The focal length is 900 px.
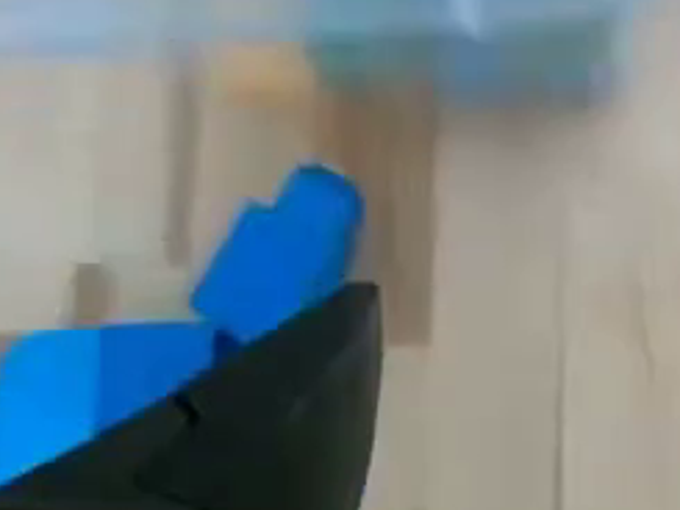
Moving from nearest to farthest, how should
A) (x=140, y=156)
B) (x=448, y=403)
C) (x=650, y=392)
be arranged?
1. (x=650, y=392)
2. (x=448, y=403)
3. (x=140, y=156)

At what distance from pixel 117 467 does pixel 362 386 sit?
1.39 inches

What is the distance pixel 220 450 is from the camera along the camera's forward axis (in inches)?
2.73

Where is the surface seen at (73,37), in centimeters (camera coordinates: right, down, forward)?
(-5.1, -4.3, 18.6)

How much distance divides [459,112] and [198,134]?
3.83 inches

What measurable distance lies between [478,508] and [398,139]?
126 mm

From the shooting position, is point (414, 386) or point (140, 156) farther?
point (140, 156)

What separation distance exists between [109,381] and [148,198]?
72 millimetres

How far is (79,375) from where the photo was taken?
308 millimetres

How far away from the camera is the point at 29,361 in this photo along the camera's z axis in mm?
315

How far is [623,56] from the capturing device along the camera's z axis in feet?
0.96

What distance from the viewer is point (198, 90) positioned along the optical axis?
34.3 centimetres

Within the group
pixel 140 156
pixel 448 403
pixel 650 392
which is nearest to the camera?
pixel 650 392

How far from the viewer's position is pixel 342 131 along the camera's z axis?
0.32 m

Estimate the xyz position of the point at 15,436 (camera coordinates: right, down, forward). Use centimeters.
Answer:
(-10.0, 5.6, 31.4)

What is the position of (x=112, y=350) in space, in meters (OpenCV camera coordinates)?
(-0.070, 0.029, 0.306)

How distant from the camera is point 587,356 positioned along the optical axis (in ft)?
0.94

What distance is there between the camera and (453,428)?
299mm

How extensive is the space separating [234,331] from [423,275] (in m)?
0.06

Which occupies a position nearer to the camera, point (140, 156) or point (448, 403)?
point (448, 403)

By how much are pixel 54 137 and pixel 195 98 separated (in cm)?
5.8

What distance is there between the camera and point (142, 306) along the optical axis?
341 mm
